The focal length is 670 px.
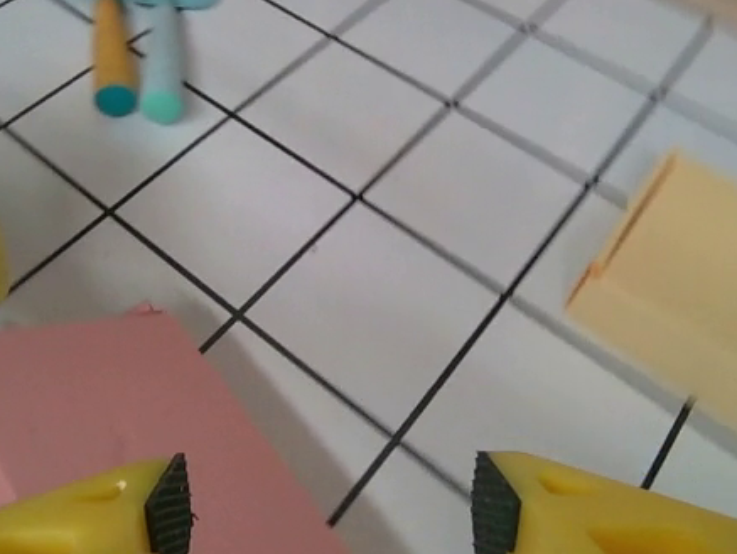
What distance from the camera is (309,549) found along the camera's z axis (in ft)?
0.78

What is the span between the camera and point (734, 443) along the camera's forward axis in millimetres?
331

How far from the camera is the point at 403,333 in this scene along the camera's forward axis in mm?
343

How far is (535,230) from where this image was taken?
15.15 inches

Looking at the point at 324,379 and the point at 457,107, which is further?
the point at 457,107

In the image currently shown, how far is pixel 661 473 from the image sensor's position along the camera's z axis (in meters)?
0.32

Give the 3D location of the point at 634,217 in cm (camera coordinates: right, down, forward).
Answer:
(13.4, -3.1, 34.5)

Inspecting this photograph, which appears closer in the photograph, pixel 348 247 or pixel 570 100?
pixel 348 247

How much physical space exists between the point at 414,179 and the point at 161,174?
0.489 feet

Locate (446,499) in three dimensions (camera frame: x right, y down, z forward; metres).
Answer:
(0.034, 0.098, 0.303)

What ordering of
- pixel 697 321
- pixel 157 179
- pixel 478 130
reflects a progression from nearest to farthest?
pixel 697 321 < pixel 157 179 < pixel 478 130

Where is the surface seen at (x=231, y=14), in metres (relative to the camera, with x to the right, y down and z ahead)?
(-0.097, -0.187, 0.459)

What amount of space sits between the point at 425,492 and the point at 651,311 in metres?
0.13

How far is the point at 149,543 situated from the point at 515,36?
461 mm

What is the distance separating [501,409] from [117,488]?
0.883ft

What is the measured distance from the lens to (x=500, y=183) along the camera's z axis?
0.40m

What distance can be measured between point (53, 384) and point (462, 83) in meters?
0.33

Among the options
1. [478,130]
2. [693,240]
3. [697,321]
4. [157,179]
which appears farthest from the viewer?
[478,130]

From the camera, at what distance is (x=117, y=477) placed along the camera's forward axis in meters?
0.08

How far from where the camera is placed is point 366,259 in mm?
364

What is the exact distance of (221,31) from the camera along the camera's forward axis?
44.9 centimetres

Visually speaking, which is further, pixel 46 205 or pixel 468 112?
pixel 468 112

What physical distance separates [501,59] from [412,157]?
11.4 centimetres
